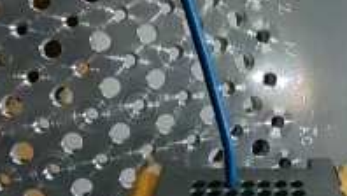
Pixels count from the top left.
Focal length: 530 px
- camera-nearest of the black connector at (246, 193) and the spot at pixel (79, 144): black connector at (246, 193)
- distance the spot at pixel (314, 191) to the black connector at (246, 193) (centimetres): 1.6
- farther from camera (the spot at pixel (314, 191) vs the spot at pixel (302, 155)): spot at pixel (302, 155)
- the spot at pixel (203, 140) depth from viewpoint (centimetres): 23.6
- the spot at pixel (39, 83) camera range (centimetres): 22.8
- estimated depth of the spot at pixel (304, 14) (centimetres): 23.8
- the spot at pixel (136, 11) camera range (centimetres): 23.0
- est. distance the spot at pixel (79, 144) to the spot at pixel (39, 83) (centimetres): 3.0
